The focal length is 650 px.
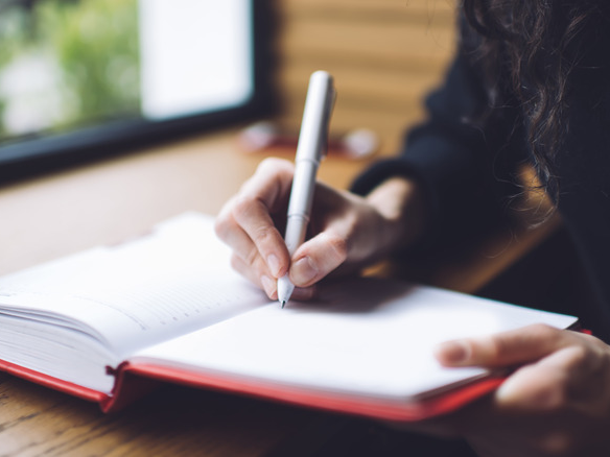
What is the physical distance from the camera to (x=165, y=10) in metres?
1.48

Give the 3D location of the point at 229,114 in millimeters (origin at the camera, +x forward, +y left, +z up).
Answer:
(1400, 164, 248)

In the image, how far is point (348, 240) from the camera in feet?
2.04

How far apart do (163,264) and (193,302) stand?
0.29 feet

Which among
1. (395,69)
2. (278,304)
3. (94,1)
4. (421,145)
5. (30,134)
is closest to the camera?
(278,304)

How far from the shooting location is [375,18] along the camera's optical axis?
1.36 meters

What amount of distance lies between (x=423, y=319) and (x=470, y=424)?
4.9 inches

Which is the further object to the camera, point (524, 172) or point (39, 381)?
point (524, 172)

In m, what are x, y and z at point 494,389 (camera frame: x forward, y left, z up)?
(0.42, -0.12, -0.10)

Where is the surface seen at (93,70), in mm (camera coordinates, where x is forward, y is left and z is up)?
(2406, 791, 592)

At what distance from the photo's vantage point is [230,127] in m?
1.40

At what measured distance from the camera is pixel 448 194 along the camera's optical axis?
815mm

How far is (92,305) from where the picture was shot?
0.49 m

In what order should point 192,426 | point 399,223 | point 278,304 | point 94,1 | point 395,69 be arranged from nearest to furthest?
point 192,426 → point 278,304 → point 399,223 → point 395,69 → point 94,1

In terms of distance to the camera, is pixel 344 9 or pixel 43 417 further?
pixel 344 9

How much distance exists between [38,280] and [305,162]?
0.27m

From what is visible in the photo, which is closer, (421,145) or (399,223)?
(399,223)

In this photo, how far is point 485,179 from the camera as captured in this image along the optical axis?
0.88m

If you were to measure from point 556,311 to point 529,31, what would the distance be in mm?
616

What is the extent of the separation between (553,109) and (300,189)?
0.24 metres

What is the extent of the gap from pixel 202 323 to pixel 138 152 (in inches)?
29.6

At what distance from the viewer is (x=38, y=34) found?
2322 millimetres

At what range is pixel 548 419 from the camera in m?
0.41
